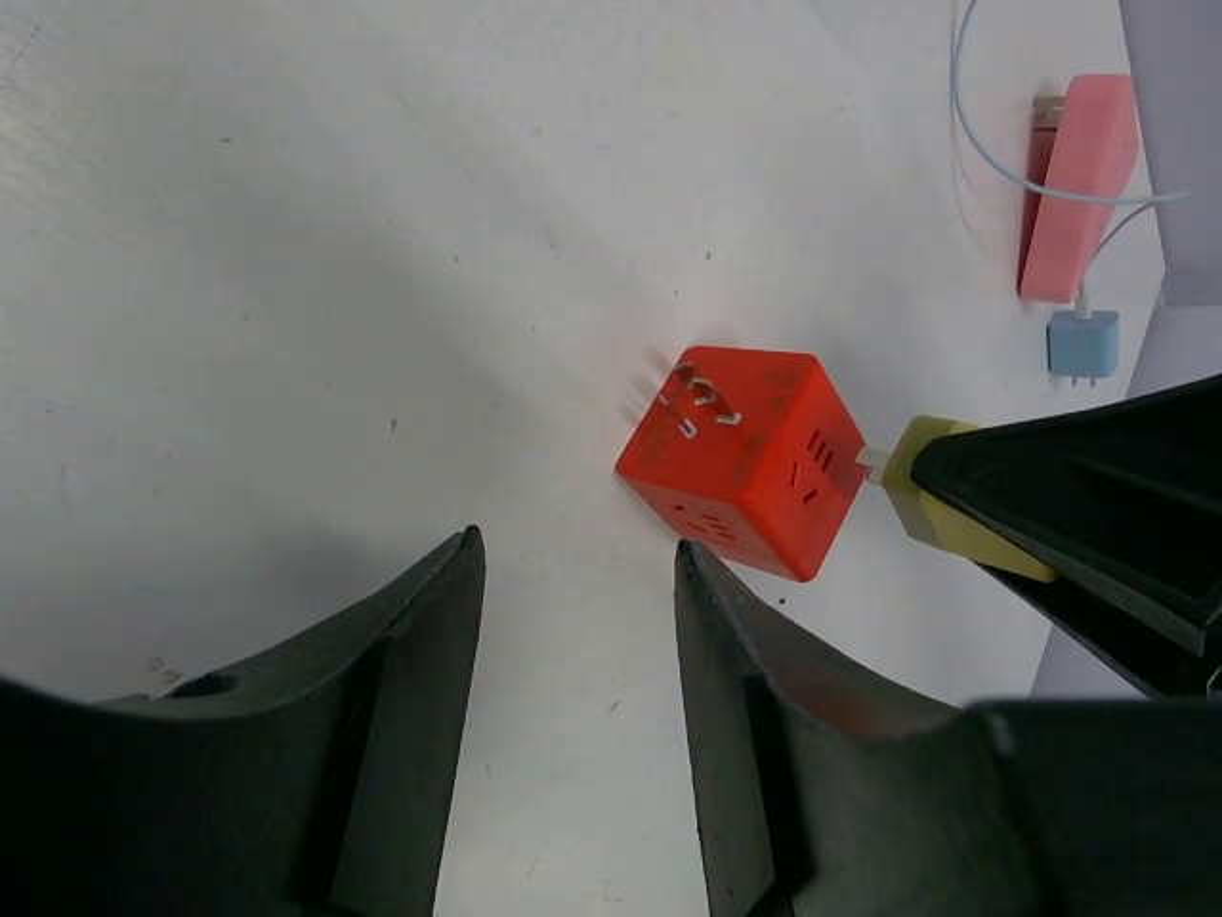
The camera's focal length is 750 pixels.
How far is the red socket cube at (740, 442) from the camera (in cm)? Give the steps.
True span: about 7.7 cm
Edges: (655, 400), (851, 498)
Span in pixels = sqrt((851 - 655)^2 + (498 - 400)^2) = 219 px
Distance from the camera = focal length * true span / span in pixels = 750 * 7.7 / 219 = 26.4 cm
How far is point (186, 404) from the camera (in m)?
0.174
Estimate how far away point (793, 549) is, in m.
0.244
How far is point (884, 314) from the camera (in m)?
0.385
